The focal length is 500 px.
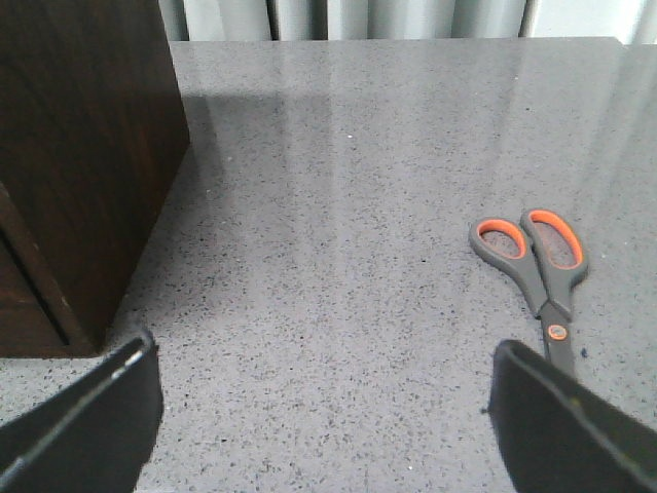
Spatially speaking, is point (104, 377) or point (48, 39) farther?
point (48, 39)

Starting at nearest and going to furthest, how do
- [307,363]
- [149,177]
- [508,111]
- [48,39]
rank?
[48,39]
[307,363]
[149,177]
[508,111]

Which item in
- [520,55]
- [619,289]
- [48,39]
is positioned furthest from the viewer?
[520,55]

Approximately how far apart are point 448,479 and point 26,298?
23.5 cm

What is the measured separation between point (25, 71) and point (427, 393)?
26.0cm

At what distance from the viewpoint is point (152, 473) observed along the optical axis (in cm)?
26.1

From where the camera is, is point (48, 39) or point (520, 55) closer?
point (48, 39)

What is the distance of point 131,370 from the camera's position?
0.321 feet

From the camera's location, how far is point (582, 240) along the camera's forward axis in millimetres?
376

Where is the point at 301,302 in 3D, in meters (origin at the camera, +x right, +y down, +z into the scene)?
(-0.018, 0.038, 0.340)

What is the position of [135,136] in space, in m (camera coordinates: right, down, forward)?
(-0.135, -0.077, 0.353)

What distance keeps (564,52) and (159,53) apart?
1.600 feet

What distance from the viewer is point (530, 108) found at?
523mm

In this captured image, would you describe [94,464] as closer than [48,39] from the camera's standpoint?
Yes

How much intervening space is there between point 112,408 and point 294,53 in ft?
2.017

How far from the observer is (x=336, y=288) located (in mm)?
349

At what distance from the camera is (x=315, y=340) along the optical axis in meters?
0.317

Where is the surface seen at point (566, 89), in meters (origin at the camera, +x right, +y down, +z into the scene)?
(0.261, -0.172, 0.551)

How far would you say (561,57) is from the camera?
2.002 ft

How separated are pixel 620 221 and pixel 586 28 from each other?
0.381m

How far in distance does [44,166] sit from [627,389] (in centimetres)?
33.2

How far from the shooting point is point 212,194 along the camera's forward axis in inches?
16.88

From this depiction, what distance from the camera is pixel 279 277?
0.357 meters
